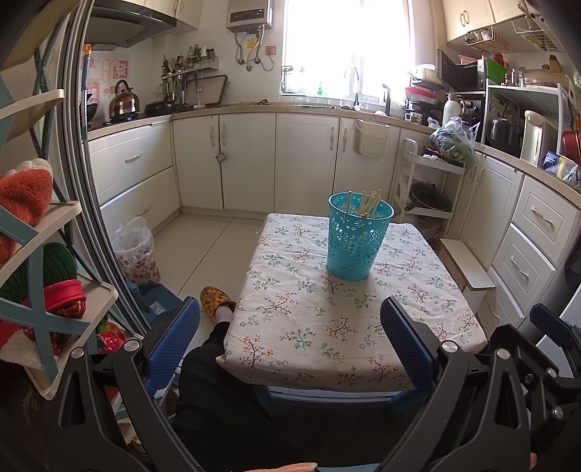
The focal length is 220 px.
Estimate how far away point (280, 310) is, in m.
0.385
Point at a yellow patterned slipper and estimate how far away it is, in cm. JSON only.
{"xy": [212, 297], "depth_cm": 82.7}
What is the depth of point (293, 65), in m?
1.435
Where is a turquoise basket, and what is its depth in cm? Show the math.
Position in the image: (356, 238)
Edge pixels: (328, 236), (383, 238)
Size in pixels = √((383 − 328)² + (238 − 236)²) = 55 px
Physical size ≈ 10.9 cm
Depth = focal length × physical size / size in pixels = 220 × 10.9 / 55 = 43.6 cm
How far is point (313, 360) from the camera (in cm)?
29.6
